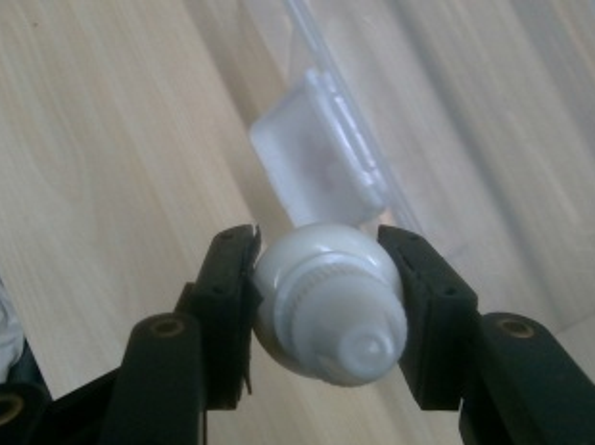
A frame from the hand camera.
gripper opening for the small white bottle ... 2.7 cm.
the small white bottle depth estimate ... 7.2 cm.
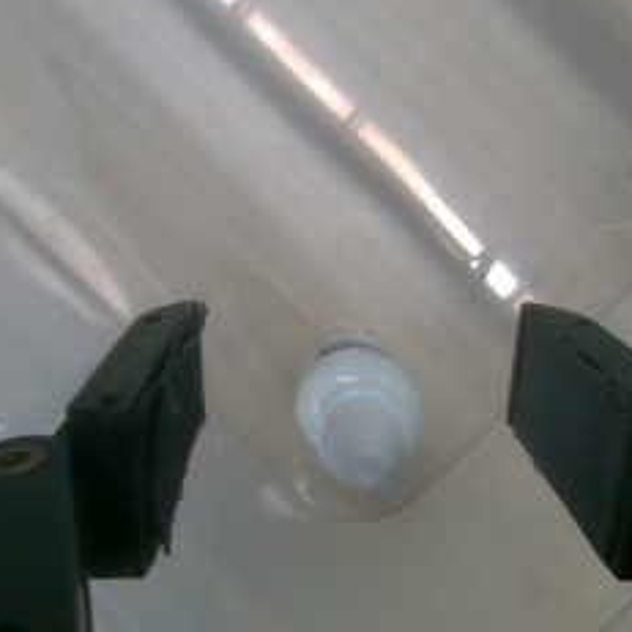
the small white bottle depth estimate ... 12.9 cm.
